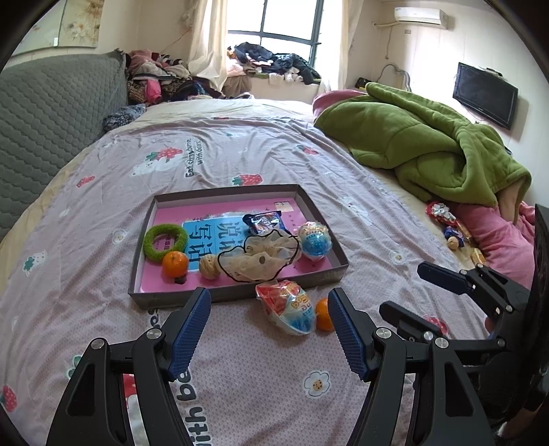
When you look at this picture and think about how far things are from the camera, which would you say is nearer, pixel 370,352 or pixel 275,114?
Pixel 370,352
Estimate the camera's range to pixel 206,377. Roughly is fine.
18cm
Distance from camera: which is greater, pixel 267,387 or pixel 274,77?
Pixel 274,77
